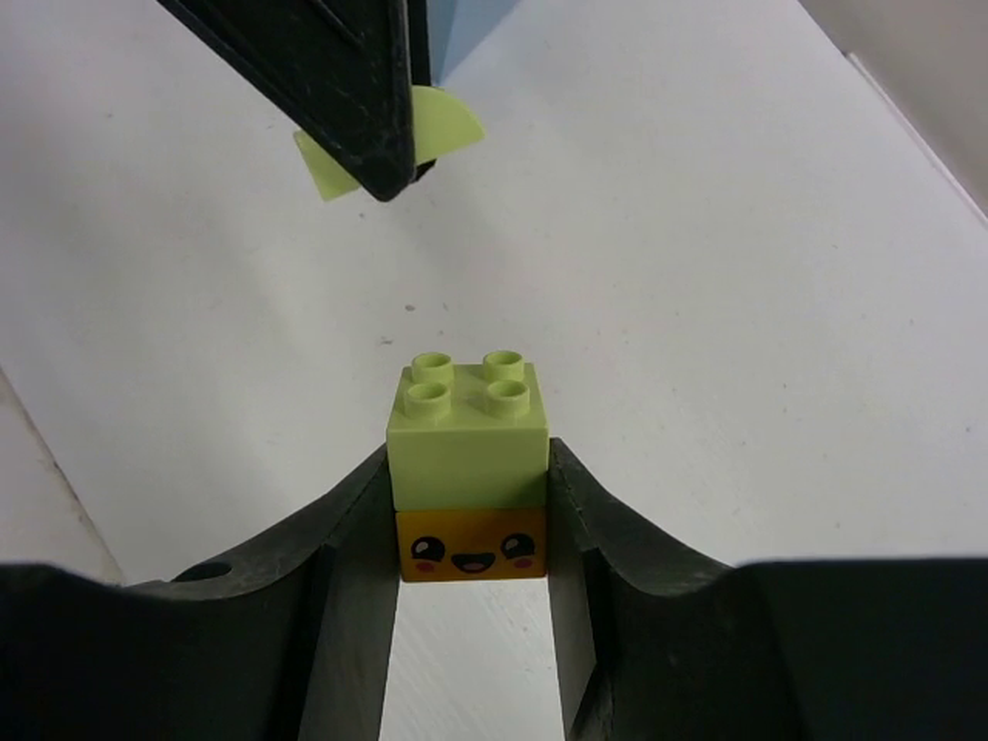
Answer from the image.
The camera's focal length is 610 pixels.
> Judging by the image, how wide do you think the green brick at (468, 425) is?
3.1 centimeters
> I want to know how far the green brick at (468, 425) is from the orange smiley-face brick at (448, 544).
2.8 centimeters
